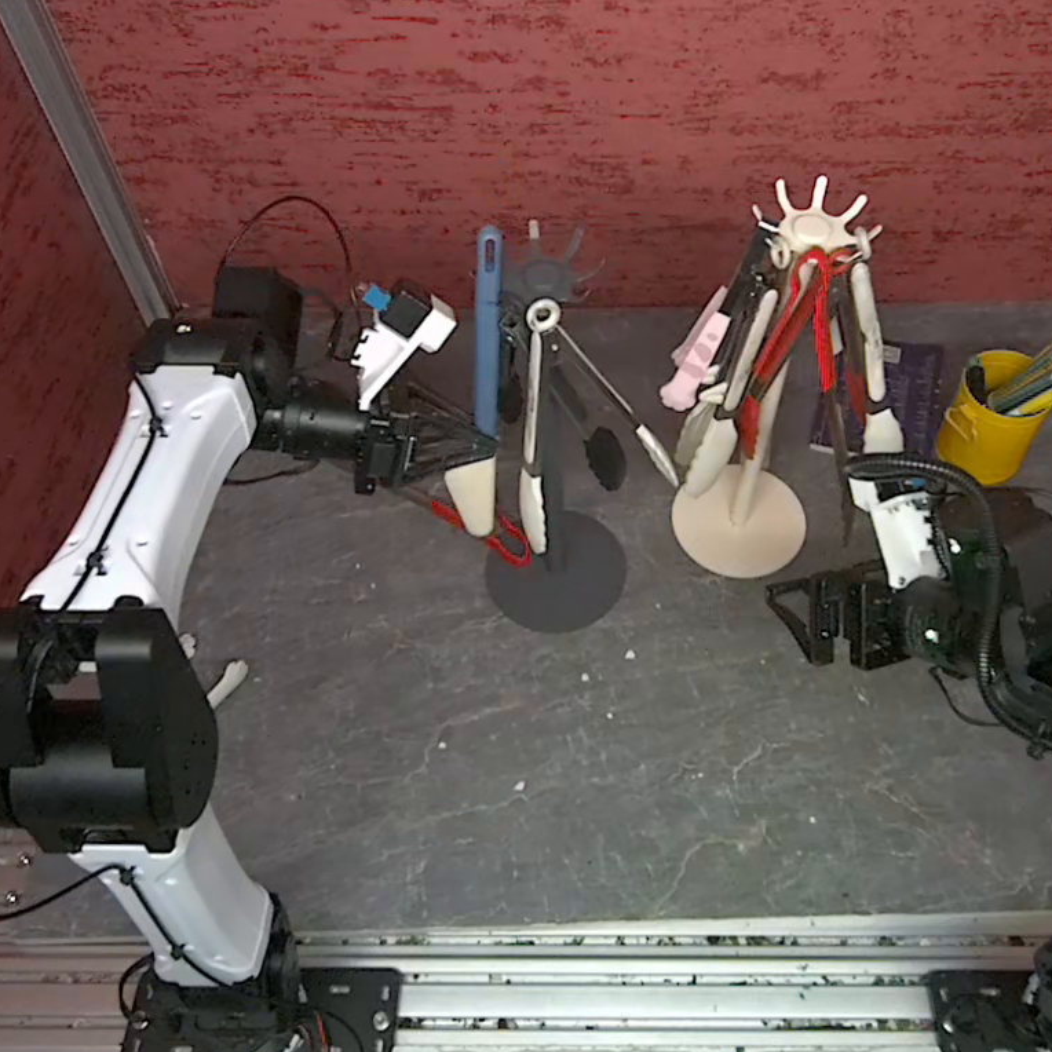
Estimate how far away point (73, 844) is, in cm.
51.3
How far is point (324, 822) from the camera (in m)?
0.85
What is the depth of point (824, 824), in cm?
85.7
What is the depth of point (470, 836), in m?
0.85
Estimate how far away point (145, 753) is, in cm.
46.9
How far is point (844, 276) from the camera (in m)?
0.74
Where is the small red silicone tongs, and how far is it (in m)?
(819, 262), 0.704 m
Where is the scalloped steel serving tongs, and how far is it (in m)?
(709, 430), 0.822 m
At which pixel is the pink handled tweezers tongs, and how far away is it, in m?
(694, 362), 0.800 m
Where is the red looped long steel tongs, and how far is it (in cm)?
(830, 267), 71.8 cm
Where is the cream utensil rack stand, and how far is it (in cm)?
(738, 523), 103.8 cm
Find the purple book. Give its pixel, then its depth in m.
(916, 379), 1.160 m
